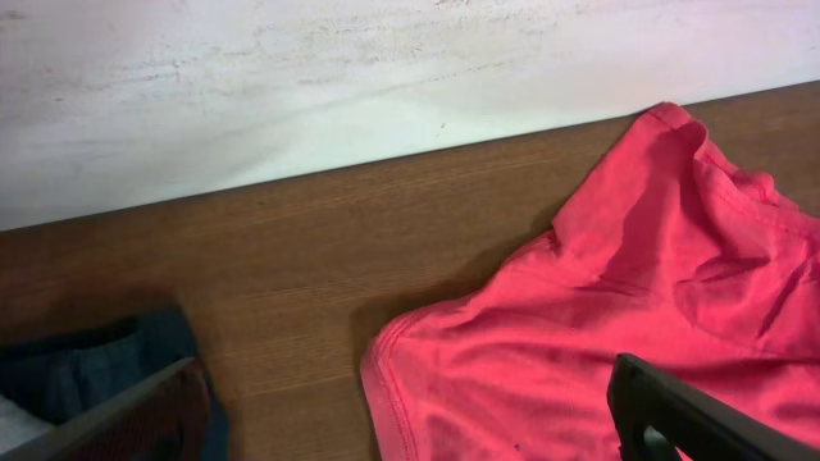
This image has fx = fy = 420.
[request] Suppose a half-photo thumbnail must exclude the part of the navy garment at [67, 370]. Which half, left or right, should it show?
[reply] right
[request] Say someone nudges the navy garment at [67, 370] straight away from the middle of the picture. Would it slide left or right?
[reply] left
